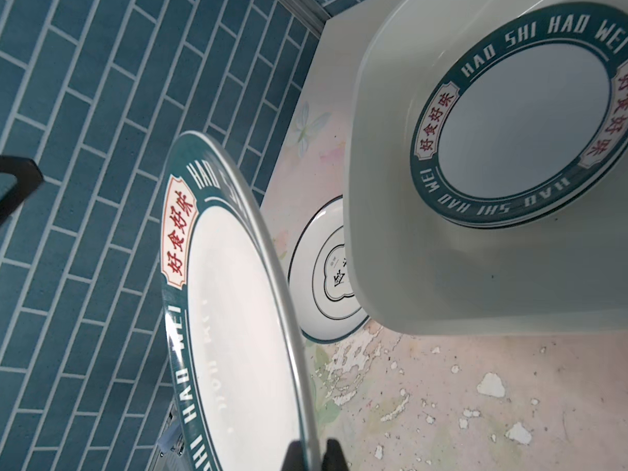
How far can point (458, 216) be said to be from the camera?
1.000 ft

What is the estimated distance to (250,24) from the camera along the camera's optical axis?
0.659 meters

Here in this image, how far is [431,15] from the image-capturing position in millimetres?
367

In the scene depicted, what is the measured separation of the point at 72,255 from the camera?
21.50 inches

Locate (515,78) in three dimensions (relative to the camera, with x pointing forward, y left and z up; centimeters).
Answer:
(31.7, -17.6, 12.7)

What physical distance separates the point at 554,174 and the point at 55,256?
2.108 ft

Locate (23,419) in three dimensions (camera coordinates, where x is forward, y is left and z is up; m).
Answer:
(0.537, 0.469, -0.278)

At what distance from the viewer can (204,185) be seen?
149 mm

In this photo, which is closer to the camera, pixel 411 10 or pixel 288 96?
pixel 411 10

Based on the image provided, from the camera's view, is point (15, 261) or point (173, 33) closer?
point (15, 261)

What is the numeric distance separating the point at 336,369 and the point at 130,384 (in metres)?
0.446

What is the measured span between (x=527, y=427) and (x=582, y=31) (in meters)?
0.285

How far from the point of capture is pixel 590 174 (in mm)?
242

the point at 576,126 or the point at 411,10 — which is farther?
the point at 411,10

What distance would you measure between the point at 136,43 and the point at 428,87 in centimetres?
45.2

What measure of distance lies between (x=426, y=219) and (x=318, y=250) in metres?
0.168

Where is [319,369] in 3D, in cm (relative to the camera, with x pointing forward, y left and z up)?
(41.9, -0.7, -15.5)

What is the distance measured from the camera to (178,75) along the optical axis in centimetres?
60.1

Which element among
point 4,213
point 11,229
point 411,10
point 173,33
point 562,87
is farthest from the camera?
point 173,33

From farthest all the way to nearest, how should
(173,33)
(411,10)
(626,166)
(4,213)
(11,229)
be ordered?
(173,33)
(11,229)
(411,10)
(626,166)
(4,213)

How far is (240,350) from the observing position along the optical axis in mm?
158

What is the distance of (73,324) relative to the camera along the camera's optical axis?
1.838 ft

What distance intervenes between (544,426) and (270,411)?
0.219m
